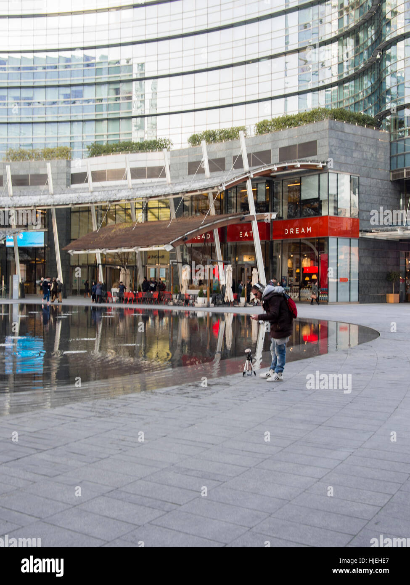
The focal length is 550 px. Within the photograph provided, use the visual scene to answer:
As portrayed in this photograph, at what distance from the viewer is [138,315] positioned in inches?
1112

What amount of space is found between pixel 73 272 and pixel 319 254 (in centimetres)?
2662

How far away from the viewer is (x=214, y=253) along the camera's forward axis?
154 ft

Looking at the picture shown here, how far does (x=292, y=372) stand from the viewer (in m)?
10.7

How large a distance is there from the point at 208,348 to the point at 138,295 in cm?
2804

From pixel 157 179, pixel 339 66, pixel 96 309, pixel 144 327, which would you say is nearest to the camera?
pixel 144 327

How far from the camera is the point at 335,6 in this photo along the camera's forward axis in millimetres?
59156

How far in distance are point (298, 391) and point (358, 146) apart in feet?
124

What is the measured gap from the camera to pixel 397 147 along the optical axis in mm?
44250

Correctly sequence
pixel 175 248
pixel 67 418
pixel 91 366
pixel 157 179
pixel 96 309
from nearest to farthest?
pixel 67 418 → pixel 91 366 → pixel 96 309 → pixel 175 248 → pixel 157 179

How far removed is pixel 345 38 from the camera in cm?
6034

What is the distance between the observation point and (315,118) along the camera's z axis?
1993 inches

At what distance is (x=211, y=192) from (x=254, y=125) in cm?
2569

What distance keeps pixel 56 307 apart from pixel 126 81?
46.6 metres

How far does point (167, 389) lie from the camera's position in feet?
29.5

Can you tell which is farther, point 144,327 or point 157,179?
point 157,179

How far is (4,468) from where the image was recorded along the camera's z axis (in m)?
5.04

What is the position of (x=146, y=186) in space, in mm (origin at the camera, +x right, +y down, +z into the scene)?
(-5208, -9461, 49219)

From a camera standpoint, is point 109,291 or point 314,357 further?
point 109,291

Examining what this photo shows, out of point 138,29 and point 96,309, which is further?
point 138,29

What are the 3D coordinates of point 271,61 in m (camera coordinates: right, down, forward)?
(7.71, -26.64, 63.69)

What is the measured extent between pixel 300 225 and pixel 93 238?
17.0 m
